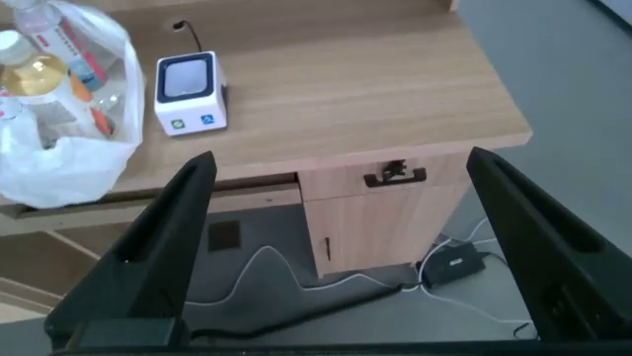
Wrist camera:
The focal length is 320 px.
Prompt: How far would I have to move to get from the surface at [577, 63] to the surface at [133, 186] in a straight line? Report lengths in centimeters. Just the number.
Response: 212.4

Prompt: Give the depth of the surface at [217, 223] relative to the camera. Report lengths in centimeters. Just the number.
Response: 119.7

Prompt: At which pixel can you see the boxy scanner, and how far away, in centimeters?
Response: [188, 93], 45.8 centimetres

